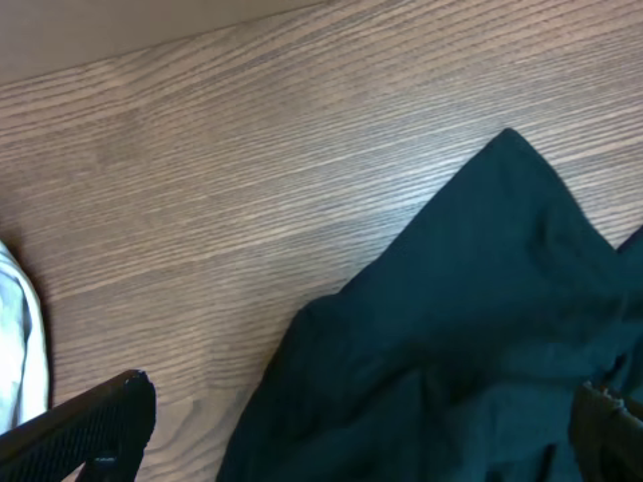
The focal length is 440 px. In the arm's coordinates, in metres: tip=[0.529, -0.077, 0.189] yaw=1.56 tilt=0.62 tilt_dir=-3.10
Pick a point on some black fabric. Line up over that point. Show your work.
Black fabric: pixel (432, 366)
Where the gripper would land: (374, 342)
Gap right in the image ≈ 0.037 m
Gap up in the image ≈ -0.015 m
Image right, in the arm's axes = (cos(yaw), sin(yaw)) = (cos(1.56), sin(1.56)) = (0.011, 1.000)
Image up, in the arm's axes = (-sin(yaw), cos(yaw)) = (-1.000, 0.011)
Move = gap right × image right + gap up × image up = 0.037 × (0.011, 1.000) + (-0.015) × (-1.000, 0.011) = (0.015, 0.037) m
New position = tip + move = (0.529, -0.077) + (0.015, 0.037) = (0.544, -0.040) m
Length of the move = √(0.015² + 0.037²) = 0.040 m
Lined up already (within 0.02 m)? 0.040 ≥ 0.02, so no
